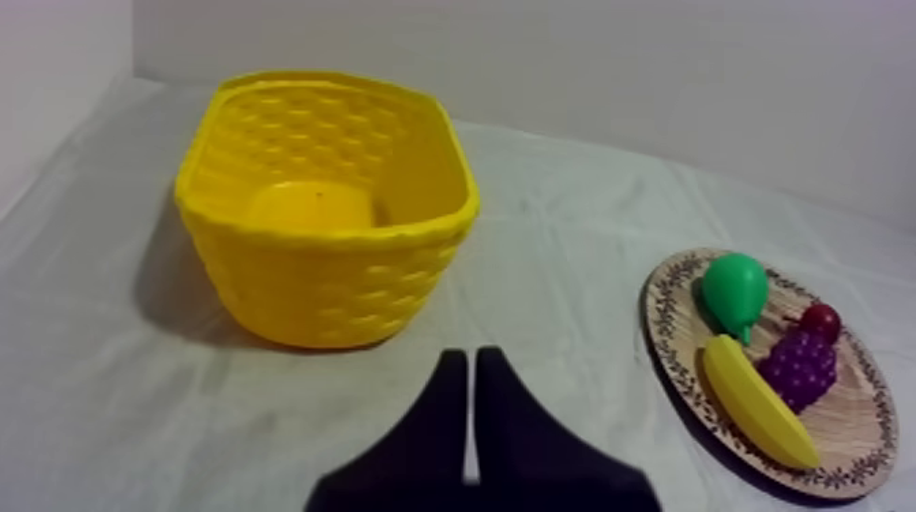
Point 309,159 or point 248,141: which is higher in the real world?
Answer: point 248,141
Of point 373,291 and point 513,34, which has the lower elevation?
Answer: point 373,291
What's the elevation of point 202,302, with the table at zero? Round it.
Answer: 0 cm
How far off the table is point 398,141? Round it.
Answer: 6 cm
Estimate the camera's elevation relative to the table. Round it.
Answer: 28 cm
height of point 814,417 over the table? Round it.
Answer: 0 cm
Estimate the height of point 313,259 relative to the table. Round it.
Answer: 9 cm
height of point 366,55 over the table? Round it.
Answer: 7 cm
